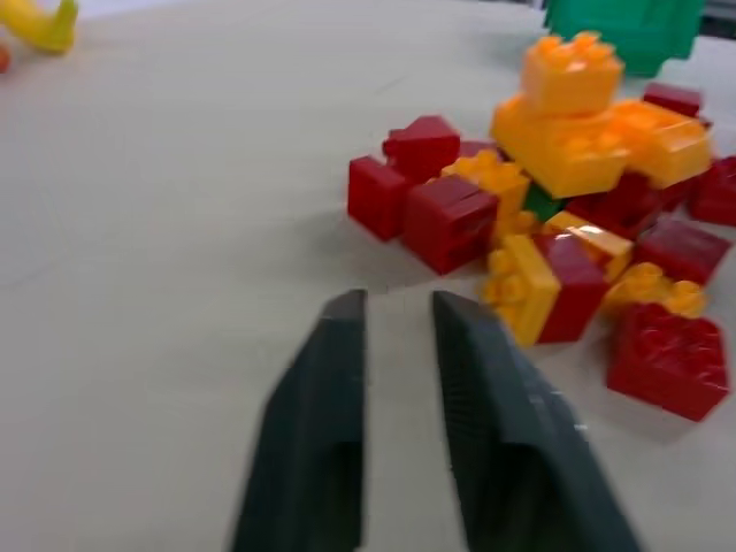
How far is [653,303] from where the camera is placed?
0.17 metres

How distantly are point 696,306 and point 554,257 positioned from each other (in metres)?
0.07

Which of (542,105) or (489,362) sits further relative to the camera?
(542,105)

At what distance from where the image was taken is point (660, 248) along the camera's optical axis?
0.20 meters

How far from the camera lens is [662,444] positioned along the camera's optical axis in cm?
15.3

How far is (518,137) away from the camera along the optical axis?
0.710 feet

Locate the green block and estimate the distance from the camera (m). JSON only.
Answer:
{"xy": [541, 204], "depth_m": 0.217}

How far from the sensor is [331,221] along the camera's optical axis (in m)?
0.24

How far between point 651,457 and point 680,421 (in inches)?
0.85

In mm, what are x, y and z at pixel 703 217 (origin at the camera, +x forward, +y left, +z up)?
(257, -193, 34)

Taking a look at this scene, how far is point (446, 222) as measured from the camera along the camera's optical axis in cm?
19.1

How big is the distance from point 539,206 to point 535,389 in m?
0.17

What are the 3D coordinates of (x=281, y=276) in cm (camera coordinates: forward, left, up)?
(20.5, 3.9, 0.0)

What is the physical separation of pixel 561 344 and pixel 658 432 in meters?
0.04

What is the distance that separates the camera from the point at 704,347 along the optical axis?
154mm

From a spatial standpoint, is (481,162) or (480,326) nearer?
(480,326)

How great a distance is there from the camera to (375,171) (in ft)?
0.71
